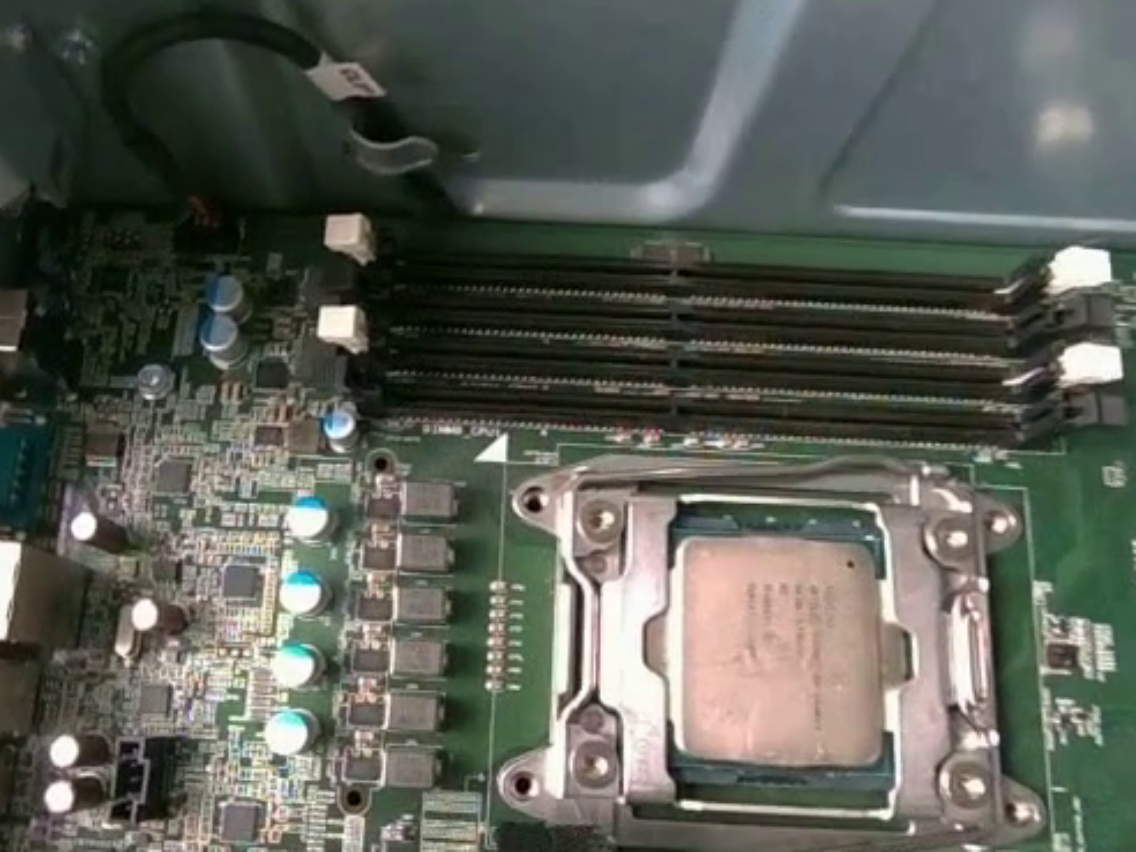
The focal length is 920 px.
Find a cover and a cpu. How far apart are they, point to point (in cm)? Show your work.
Cover: pixel (963, 647), depth ≈ 17.3 cm
Cpu: pixel (779, 647), depth ≈ 17.2 cm
Offset in the image plane ≈ 3.6 cm
Depth offset = 17.3 − 17.2 = 0.1 cm
Distance = √(offset in the image plane² + depth offset²) = √(3.6² + 0.1²) = 3.6 cm
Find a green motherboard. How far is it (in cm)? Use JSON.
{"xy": [437, 675], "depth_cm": 17.4}
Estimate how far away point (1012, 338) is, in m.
0.188
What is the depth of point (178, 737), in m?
0.177
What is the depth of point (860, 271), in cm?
19.5
